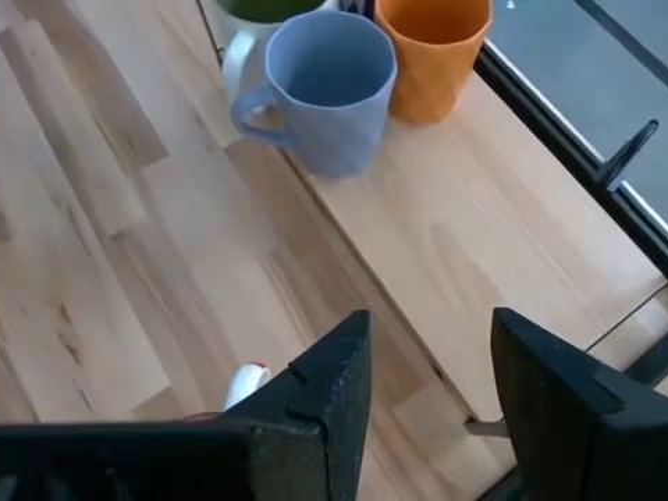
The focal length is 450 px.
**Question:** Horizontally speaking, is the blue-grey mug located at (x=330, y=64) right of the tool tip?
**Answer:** no

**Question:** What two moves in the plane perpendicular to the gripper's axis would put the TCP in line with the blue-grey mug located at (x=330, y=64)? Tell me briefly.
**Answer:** It's 5.8 cm left and 6.9 cm up.

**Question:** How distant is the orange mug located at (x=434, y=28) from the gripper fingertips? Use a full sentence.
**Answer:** The orange mug located at (x=434, y=28) is located 34.0 cm from the end effector's fingertips.

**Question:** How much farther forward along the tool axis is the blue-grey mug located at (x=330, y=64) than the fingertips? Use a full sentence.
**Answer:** The remaining forward travel before the fingers are even with the blue-grey mug located at (x=330, y=64) is 27.7 cm.

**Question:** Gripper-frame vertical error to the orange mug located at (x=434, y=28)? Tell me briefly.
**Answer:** Shift 9.9 cm up.

